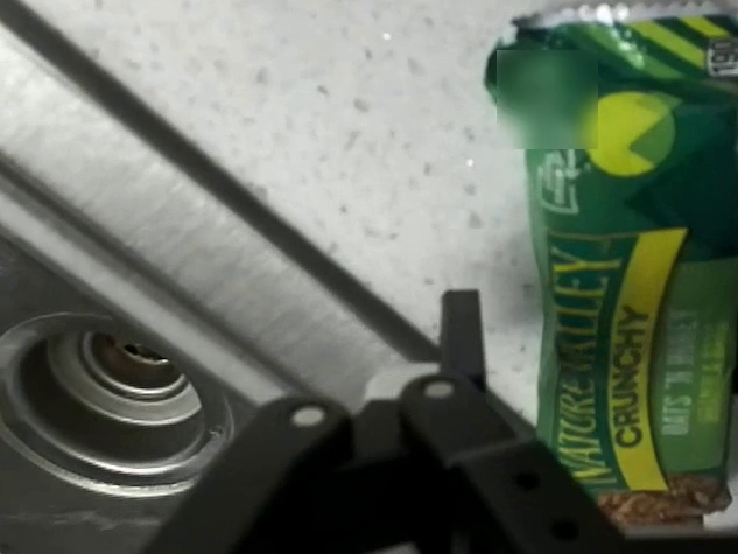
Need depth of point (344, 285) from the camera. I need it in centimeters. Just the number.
18.6

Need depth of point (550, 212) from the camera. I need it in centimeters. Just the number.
14.1

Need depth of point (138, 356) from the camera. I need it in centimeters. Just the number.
43.2

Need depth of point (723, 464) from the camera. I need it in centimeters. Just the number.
17.0

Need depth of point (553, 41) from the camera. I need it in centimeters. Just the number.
13.6

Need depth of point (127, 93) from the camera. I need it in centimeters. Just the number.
16.5

